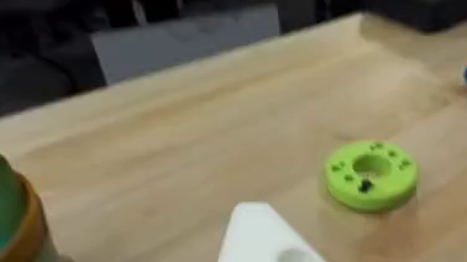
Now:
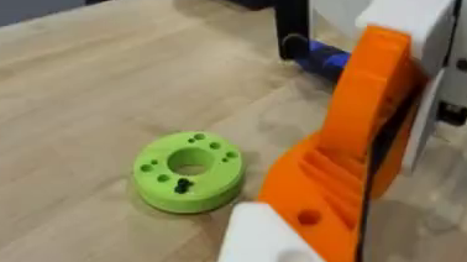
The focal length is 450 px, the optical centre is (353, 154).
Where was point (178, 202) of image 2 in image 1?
[360, 199]
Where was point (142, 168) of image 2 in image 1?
[332, 168]
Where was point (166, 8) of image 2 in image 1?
[353, 34]
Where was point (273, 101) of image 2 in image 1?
[444, 118]
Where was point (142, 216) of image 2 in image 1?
[330, 209]
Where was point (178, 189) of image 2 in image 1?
[361, 189]
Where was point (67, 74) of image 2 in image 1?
[276, 89]
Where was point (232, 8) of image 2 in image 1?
[409, 32]
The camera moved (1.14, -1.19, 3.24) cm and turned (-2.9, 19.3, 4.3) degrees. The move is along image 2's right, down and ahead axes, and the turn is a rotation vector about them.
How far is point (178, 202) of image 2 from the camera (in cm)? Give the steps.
In image 1: (360, 199)
Lens distortion: small
Without the rotation = (360, 199) rotated by (2.9, -19.3, -4.3) degrees = (206, 183)
Shift in x = 206 - 178 = 28 px
Pixels from centre = 206 - 353 = -147 px
Depth = (focal length × move right - pixels from centre × move ahead) / shift = (450 × 1.14 - (-147) × 3.24) / 28 = (513 - (-476.28)) / 28 = 989.28 / 28 = 35.3 cm
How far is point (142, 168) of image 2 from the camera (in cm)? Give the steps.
In image 1: (332, 168)
Lens distortion: small
Without the rotation = (332, 168) rotated by (2.9, -19.3, -4.3) degrees = (172, 153)
Shift in x = 172 - 142 = 30 px
Pixels from centre = 172 - 353 = -181 px
Depth = (focal length × move right - pixels from centre × move ahead) / shift = (450 × 1.14 - (-181) × 3.24) / 30 = (513 - (-586.44)) / 30 = 1099.44 / 30 = 36.6 cm
